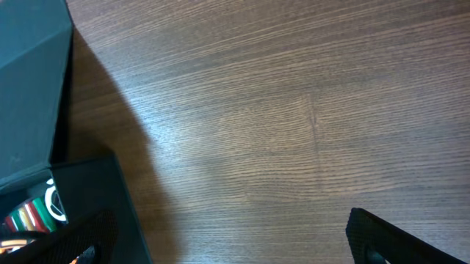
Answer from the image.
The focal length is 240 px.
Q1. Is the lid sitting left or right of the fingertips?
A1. Left

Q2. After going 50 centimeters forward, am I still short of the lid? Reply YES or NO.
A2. NO

